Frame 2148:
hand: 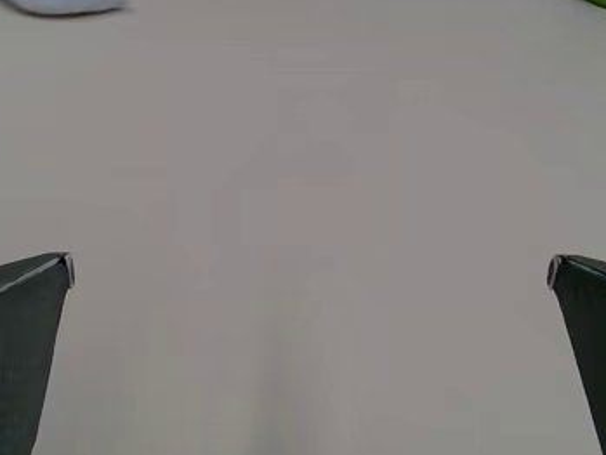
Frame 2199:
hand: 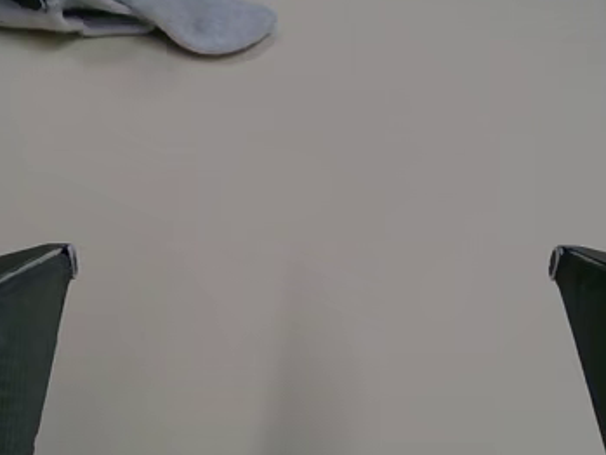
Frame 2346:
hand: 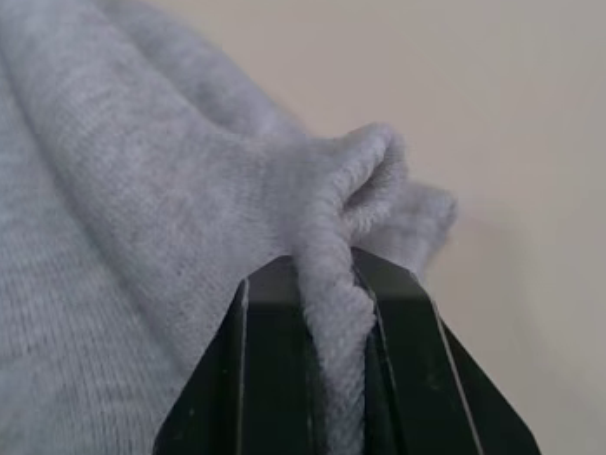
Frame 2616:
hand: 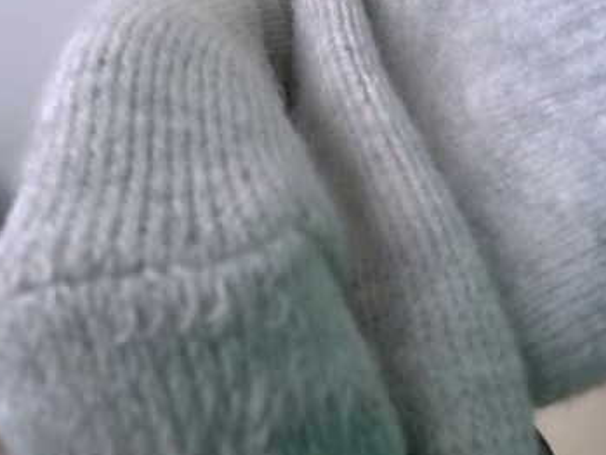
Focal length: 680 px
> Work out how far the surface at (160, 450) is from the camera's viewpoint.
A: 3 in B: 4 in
A: 3 in
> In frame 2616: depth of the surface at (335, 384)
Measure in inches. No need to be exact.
3 in
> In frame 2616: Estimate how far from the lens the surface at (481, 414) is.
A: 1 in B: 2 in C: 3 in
C: 3 in
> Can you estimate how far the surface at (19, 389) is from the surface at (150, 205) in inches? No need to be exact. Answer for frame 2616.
1 in
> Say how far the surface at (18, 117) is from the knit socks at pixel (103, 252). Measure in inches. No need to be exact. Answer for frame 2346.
2 in
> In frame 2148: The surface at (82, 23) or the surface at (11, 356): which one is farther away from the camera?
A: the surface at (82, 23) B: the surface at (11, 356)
A: the surface at (82, 23)
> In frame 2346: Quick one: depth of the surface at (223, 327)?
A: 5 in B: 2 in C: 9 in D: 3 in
D: 3 in
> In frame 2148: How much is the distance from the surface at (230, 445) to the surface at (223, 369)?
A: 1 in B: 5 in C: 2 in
A: 1 in
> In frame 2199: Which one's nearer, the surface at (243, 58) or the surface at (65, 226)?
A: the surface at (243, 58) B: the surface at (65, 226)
B: the surface at (65, 226)
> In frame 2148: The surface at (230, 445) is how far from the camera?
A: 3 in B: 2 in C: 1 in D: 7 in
D: 7 in
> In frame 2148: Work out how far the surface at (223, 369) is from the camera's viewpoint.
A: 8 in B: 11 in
A: 8 in
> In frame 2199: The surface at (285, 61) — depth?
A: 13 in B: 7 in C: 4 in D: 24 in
A: 13 in
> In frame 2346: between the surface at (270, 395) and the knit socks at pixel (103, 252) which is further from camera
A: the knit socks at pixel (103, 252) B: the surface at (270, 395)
A: the knit socks at pixel (103, 252)
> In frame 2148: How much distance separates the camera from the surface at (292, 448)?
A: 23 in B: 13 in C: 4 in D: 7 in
D: 7 in
